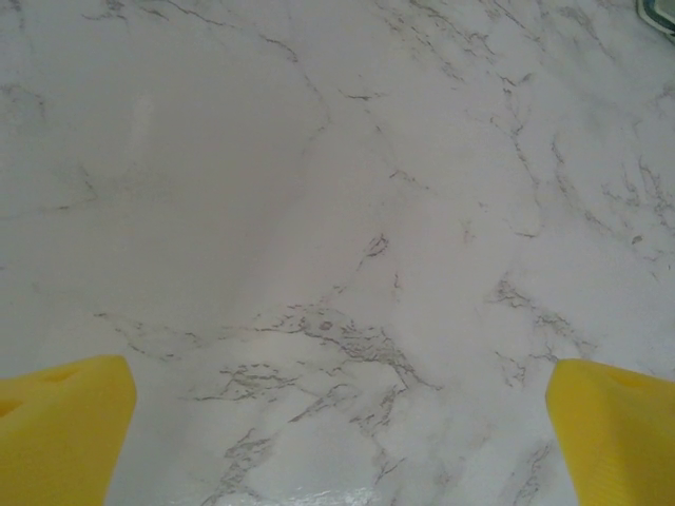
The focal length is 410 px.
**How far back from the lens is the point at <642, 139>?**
31.2 centimeters.

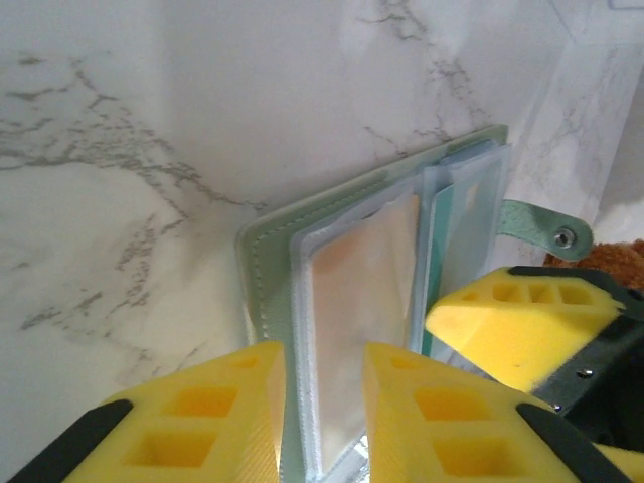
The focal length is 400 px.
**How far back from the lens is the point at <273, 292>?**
10.6 centimeters.

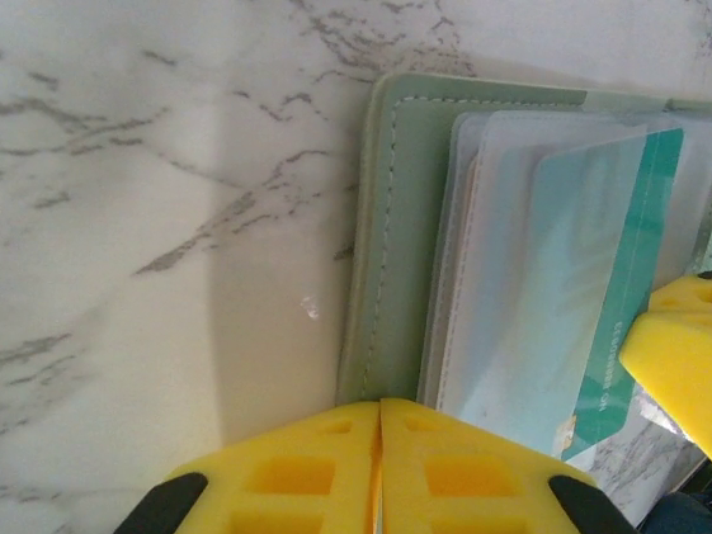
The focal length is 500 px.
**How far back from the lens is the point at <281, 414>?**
8.0 centimeters.

